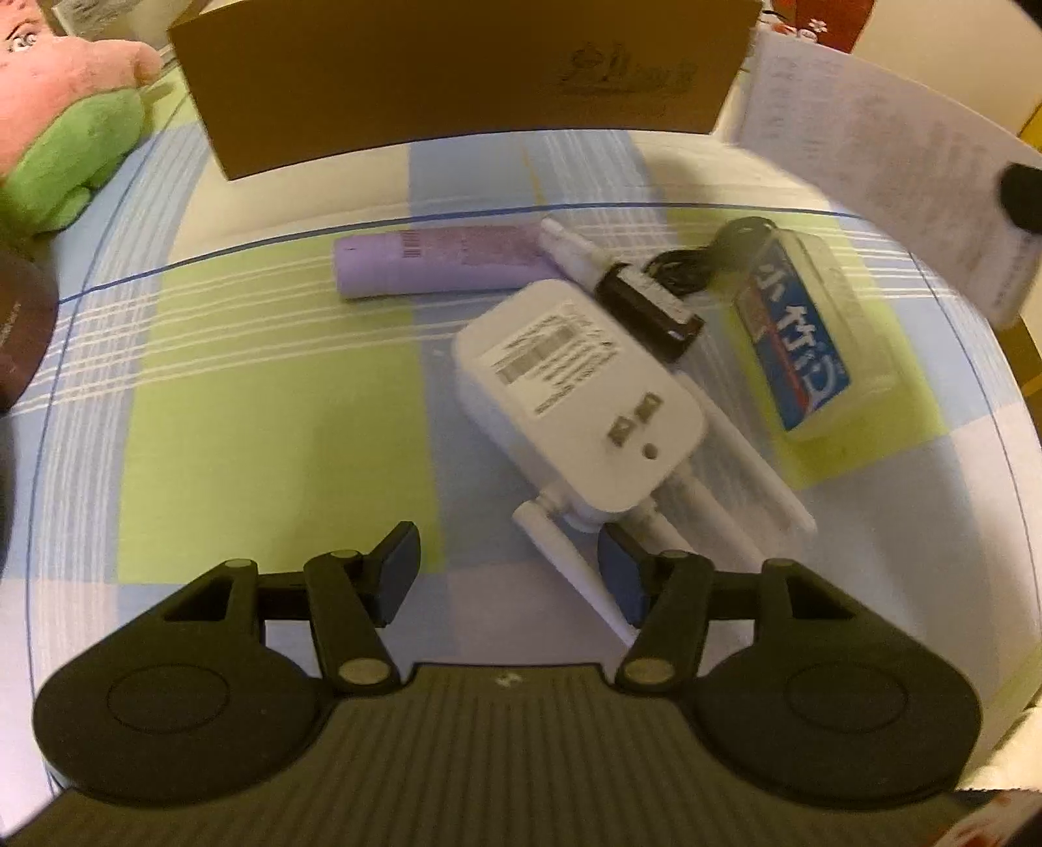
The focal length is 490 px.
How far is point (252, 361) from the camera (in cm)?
19.9
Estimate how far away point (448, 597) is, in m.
0.164
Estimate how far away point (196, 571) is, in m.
0.157
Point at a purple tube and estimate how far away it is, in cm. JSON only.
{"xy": [432, 260], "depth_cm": 20.1}
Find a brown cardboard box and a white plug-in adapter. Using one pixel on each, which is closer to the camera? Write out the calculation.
Brown cardboard box: at (298, 81), depth ~ 20.0 cm
White plug-in adapter: at (584, 410), depth ~ 15.4 cm
Compare the depths: 15.4 < 20.0
Answer: white plug-in adapter
